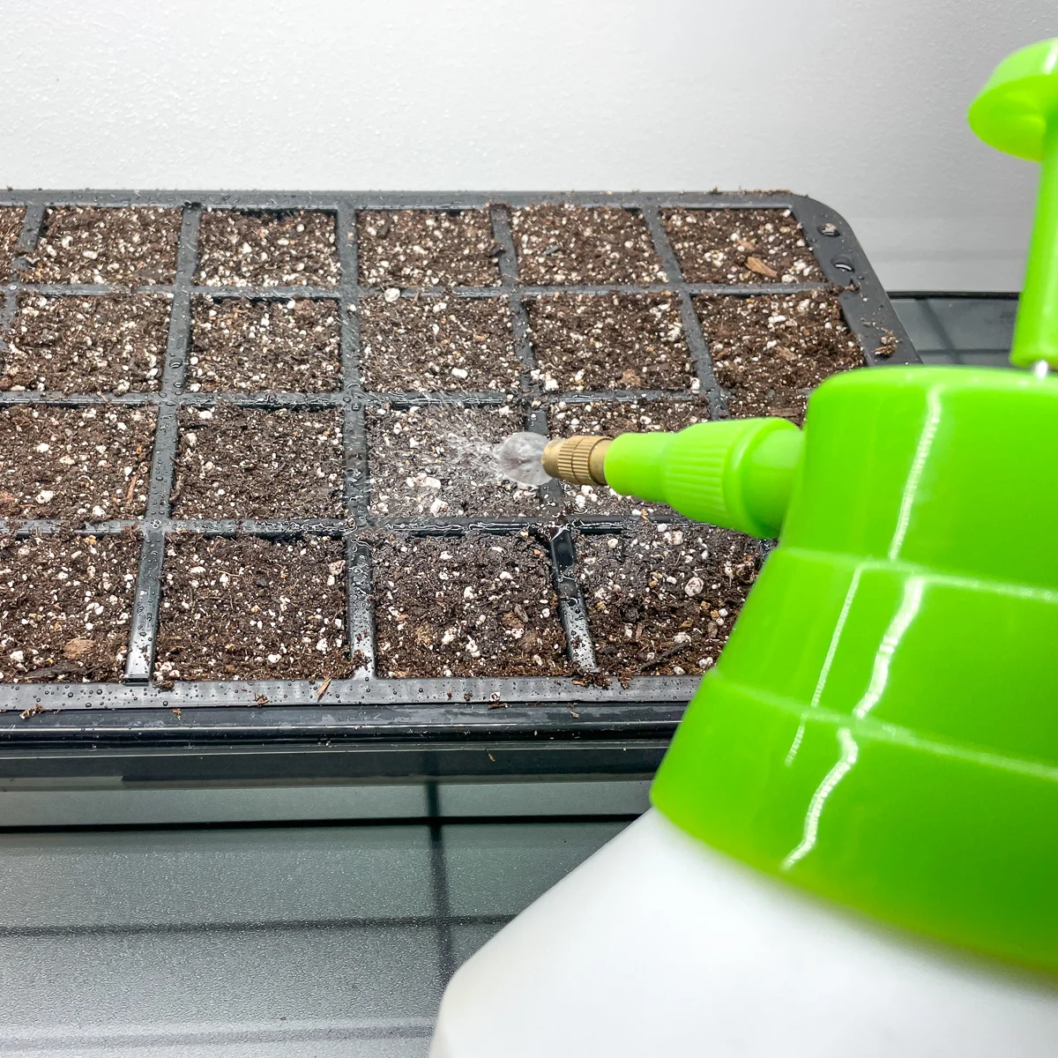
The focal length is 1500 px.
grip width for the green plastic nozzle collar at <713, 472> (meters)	0.021
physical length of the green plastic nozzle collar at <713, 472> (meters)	0.040
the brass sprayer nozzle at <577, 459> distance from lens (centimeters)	42.5
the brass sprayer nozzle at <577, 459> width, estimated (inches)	0.6
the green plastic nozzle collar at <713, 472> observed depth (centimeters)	31.9
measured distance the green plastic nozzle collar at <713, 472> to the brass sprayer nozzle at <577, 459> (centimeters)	10.9
